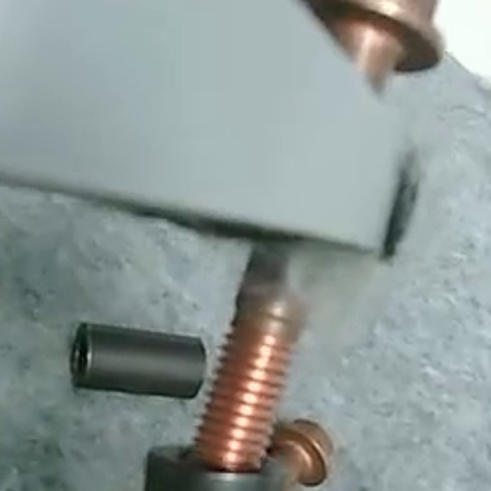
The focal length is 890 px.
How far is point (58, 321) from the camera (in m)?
0.242
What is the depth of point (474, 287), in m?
0.339
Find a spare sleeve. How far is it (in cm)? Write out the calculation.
Position in the image: (136, 358)
Edge pixels: (133, 395), (142, 330)
Span in the image = √((142 − 133)² + (395 − 330)²) = 66 px
Real span ≈ 1.7 cm
Depth = focal length × real span ÷ span in the image = 890 × 1.7 ÷ 66 = 22.9 cm
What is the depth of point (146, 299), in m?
0.261
